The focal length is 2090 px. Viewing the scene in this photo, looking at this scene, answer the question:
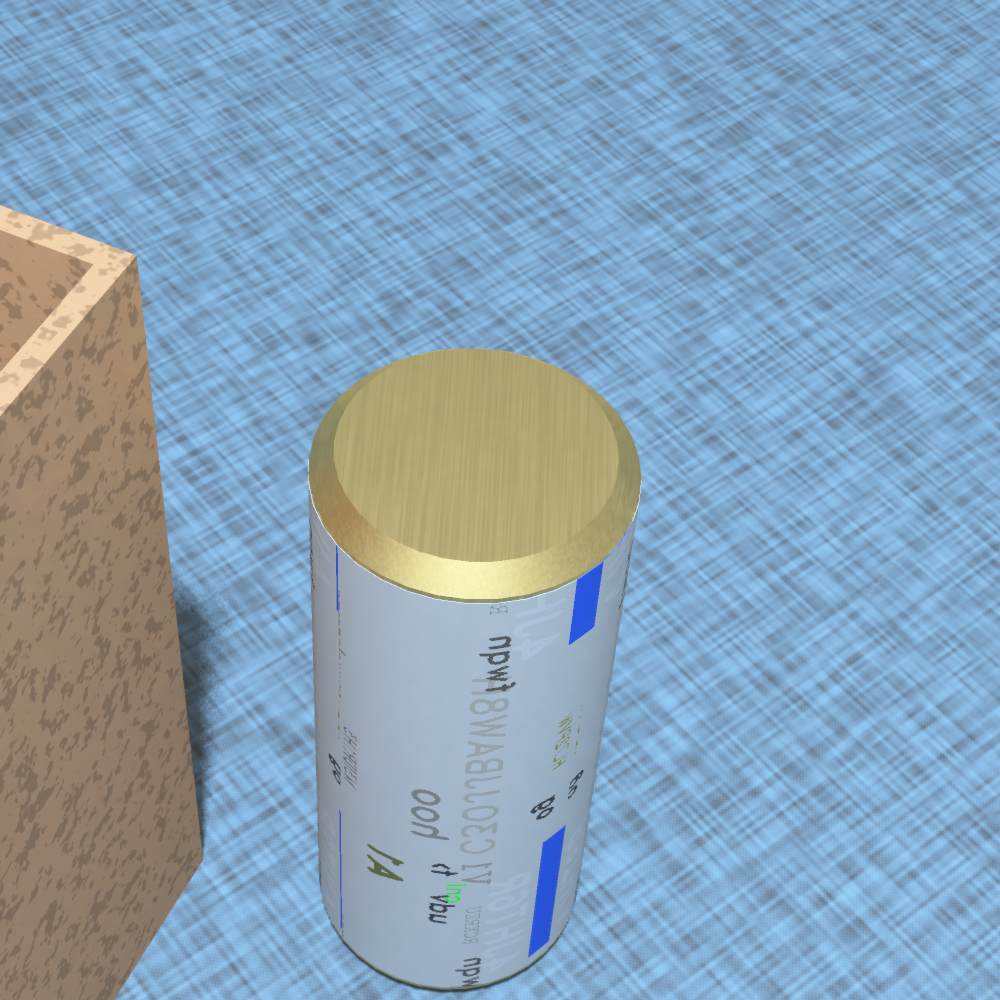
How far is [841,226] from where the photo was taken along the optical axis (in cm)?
56.8

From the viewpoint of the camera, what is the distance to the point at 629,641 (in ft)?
1.553

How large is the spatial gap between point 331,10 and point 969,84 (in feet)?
0.620

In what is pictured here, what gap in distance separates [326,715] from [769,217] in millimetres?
257

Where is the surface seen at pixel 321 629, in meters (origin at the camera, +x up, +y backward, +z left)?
(-0.022, -0.347, 0.030)

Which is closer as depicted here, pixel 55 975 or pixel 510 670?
pixel 510 670

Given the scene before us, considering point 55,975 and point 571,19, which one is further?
point 571,19

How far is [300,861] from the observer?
43.2cm

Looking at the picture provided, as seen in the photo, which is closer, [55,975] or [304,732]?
[55,975]

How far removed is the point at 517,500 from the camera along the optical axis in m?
0.323

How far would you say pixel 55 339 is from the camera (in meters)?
0.290

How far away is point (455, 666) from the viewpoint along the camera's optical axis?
32.8 centimetres

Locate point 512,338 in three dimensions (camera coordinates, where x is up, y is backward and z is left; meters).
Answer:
(0.041, -0.534, -0.003)

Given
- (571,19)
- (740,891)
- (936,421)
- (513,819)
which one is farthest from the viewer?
(571,19)

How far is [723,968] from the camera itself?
421mm

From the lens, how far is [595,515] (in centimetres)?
32.2

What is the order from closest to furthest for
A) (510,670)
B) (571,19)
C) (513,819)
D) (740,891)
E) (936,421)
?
(510,670)
(513,819)
(740,891)
(936,421)
(571,19)

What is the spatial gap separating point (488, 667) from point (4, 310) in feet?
0.304

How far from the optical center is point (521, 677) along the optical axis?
33.3cm

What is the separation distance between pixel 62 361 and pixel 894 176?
1.132 feet

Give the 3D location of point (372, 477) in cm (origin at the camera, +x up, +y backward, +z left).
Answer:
(0.3, -32.4, 2.0)

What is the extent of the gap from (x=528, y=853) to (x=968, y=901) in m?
0.110

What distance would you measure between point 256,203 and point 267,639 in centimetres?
14.6
